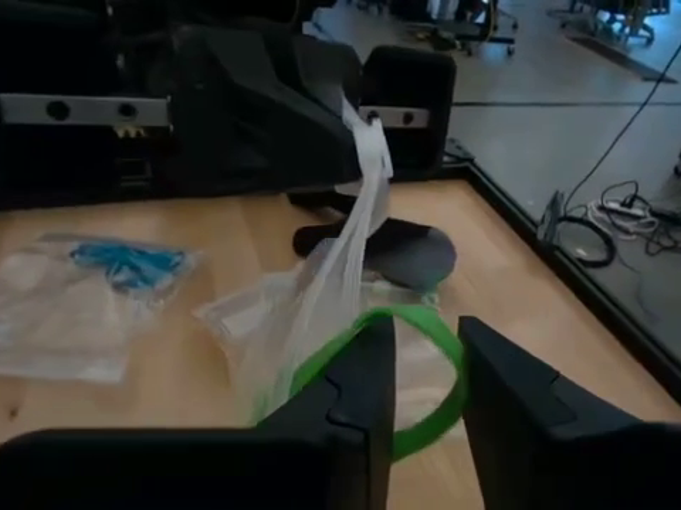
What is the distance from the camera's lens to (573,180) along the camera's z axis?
2.231 metres

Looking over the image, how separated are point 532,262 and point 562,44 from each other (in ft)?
15.973

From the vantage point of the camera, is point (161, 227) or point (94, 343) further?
point (161, 227)

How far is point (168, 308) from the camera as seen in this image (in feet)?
1.281

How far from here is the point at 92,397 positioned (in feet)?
1.059

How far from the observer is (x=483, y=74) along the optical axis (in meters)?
3.417

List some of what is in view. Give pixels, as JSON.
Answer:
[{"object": "green rubber band", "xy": [420, 383]}]

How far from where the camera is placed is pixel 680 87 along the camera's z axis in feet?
12.083

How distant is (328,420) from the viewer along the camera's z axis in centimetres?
6.0

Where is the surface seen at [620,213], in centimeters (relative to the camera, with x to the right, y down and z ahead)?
(127.1, -18.9, 199.5)

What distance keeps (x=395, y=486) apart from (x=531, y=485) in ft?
0.852

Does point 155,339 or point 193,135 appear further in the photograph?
point 155,339

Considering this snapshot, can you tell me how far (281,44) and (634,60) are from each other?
510.4 cm

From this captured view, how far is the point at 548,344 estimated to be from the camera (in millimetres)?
400

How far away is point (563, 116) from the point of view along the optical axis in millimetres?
2916

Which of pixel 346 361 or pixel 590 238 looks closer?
pixel 346 361

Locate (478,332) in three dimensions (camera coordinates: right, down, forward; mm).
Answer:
(28, 16, 92)

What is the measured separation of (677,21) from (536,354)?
5355 millimetres
